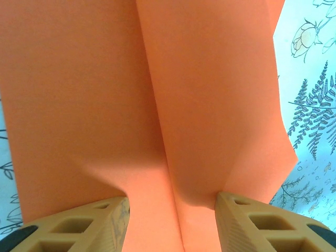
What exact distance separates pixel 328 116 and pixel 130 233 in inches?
6.47

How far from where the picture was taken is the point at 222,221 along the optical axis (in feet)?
0.275

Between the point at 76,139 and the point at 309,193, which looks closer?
the point at 76,139

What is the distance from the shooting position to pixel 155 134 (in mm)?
83

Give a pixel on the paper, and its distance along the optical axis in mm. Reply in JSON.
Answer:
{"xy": [158, 94], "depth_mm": 73}

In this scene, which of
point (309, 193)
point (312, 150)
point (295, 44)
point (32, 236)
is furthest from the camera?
point (309, 193)

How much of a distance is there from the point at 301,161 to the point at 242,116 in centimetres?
11.9

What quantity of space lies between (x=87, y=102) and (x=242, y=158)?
0.070 m

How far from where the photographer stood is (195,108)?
7.6 cm

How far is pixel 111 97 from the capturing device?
0.069m

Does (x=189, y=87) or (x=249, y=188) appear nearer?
(x=189, y=87)

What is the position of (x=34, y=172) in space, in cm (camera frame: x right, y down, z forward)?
(-4.3, 1.5, 6.7)

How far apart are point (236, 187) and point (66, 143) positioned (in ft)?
0.256

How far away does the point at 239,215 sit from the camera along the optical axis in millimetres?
69

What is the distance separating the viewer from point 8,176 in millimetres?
64

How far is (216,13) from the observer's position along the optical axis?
0.065 m

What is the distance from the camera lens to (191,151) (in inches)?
3.28

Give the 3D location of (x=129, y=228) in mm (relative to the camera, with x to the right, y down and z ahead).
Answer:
(-17, 49, 98)
